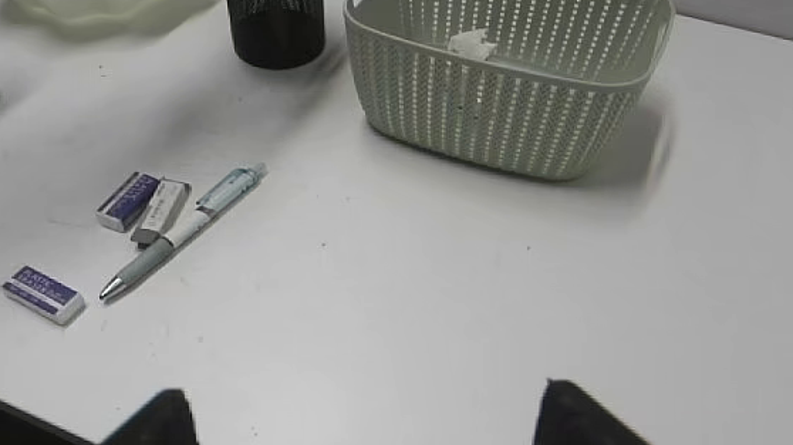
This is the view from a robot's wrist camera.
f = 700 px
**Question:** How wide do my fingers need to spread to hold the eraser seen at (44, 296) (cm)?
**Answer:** 2.2 centimetres.

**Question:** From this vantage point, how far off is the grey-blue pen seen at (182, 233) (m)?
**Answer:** 0.442 metres.

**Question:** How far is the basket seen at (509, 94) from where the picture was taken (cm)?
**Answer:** 42.9 centimetres.

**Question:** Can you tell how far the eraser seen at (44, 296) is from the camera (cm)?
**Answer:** 40.5 centimetres.

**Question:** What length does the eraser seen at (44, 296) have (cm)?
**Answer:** 4.6 centimetres.

